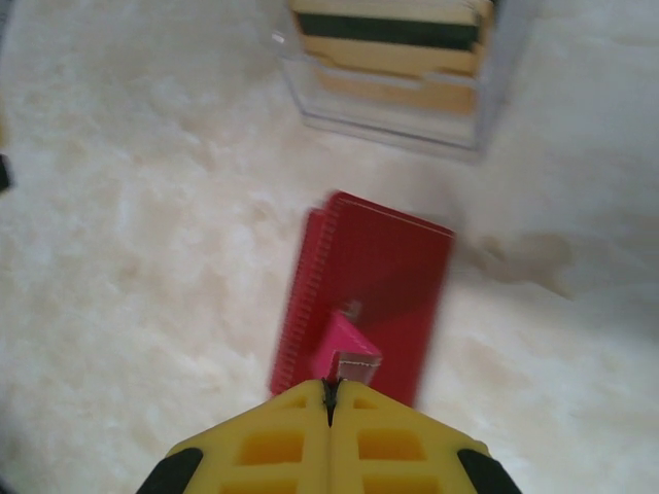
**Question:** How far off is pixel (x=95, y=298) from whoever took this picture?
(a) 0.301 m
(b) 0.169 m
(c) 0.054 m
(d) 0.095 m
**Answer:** (a) 0.301 m

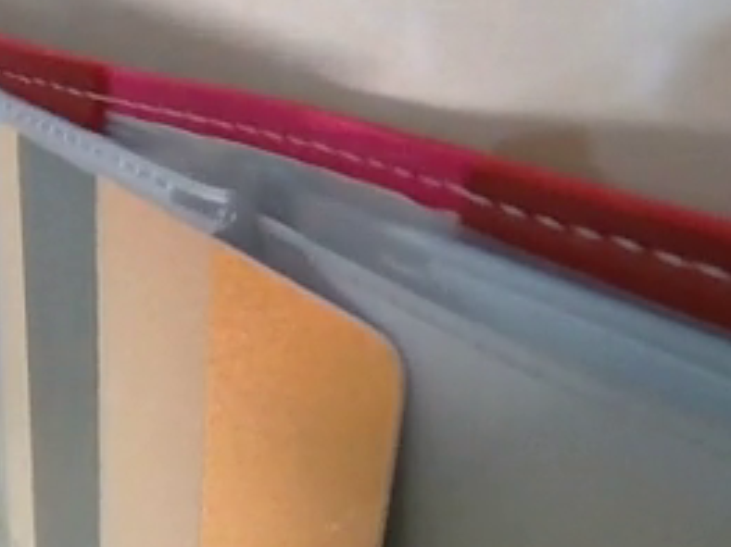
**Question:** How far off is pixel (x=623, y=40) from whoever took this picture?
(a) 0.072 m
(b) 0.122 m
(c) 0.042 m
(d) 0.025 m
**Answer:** (a) 0.072 m

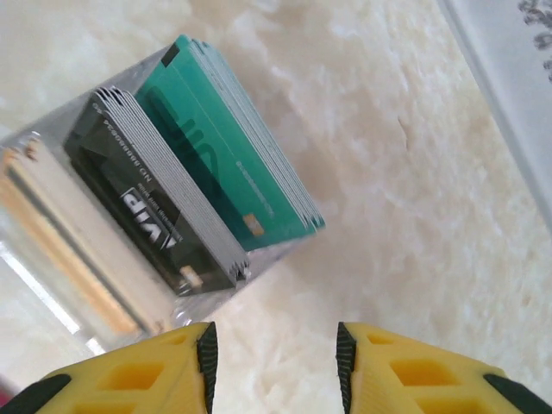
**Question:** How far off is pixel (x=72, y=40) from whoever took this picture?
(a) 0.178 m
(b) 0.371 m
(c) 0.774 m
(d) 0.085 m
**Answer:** (a) 0.178 m

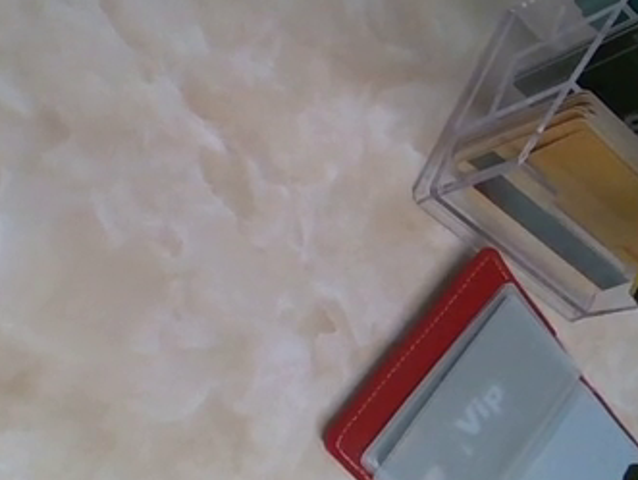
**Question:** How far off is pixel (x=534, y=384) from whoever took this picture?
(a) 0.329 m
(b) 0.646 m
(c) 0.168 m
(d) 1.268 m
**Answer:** (a) 0.329 m

